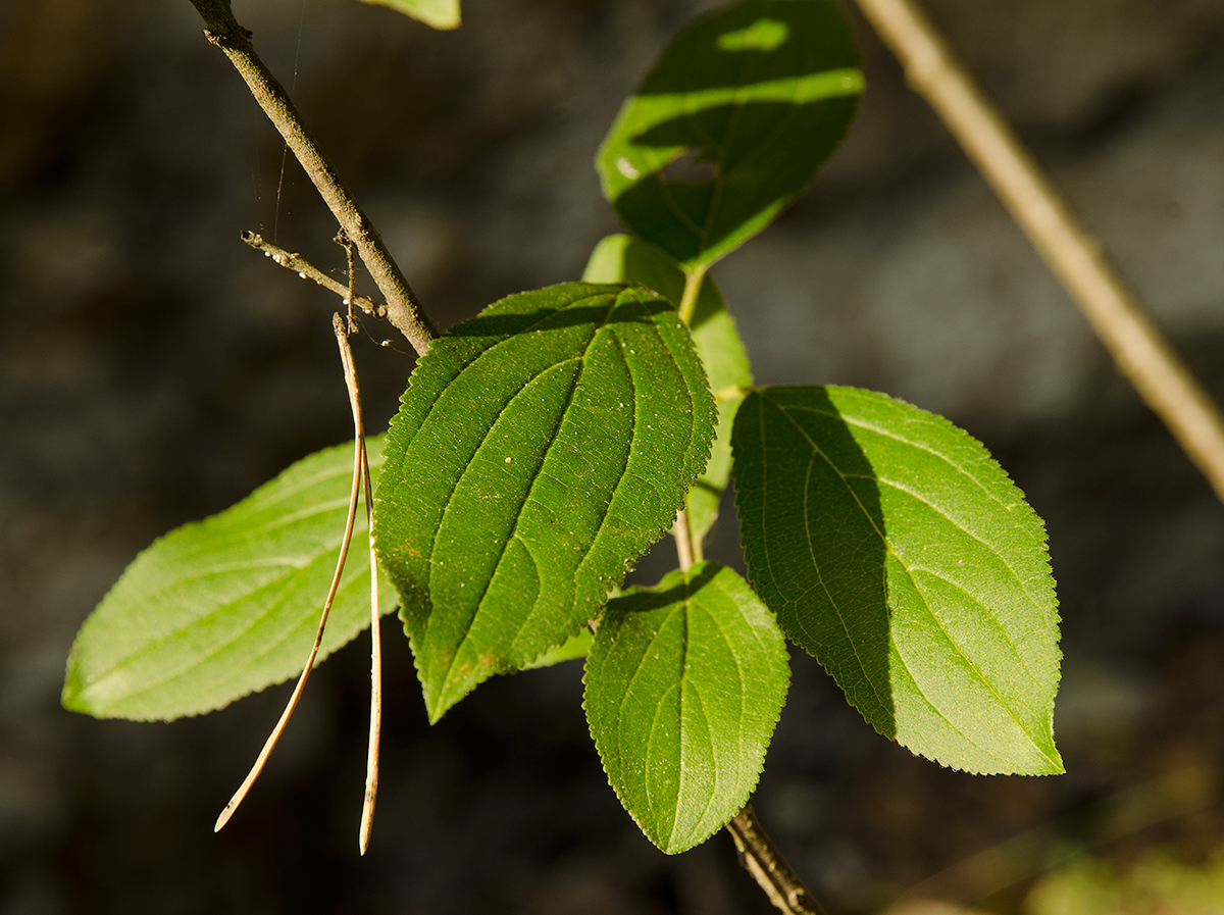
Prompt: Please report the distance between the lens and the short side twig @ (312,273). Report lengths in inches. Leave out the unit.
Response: 4.7

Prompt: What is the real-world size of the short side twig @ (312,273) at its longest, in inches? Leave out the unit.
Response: 0.7

